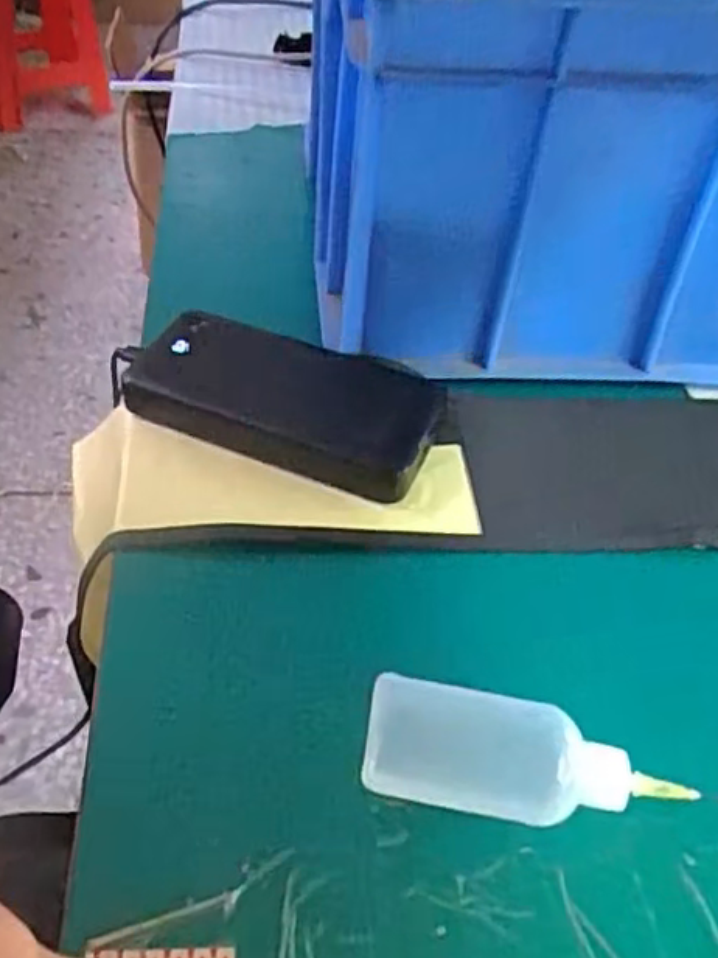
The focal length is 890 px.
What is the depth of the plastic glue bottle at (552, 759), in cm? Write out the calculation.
Edges: (366, 731), (700, 797)
True size: about 11.4 cm
Size in pixels = sqrt((700 - 366)^2 + (797 - 731)^2) = 340 px
Distance from the camera = focal length * true size / size in pixels = 890 * 11.4 / 340 = 29.8 cm
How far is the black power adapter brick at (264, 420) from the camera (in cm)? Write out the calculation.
Edges: (135, 351), (429, 449)
True size: about 15.5 cm
Size in pixels = sqrt((429 - 135)^2 + (449 - 351)^2) = 310 px
Distance from the camera = focal length * true size / size in pixels = 890 * 15.5 / 310 = 44.5 cm
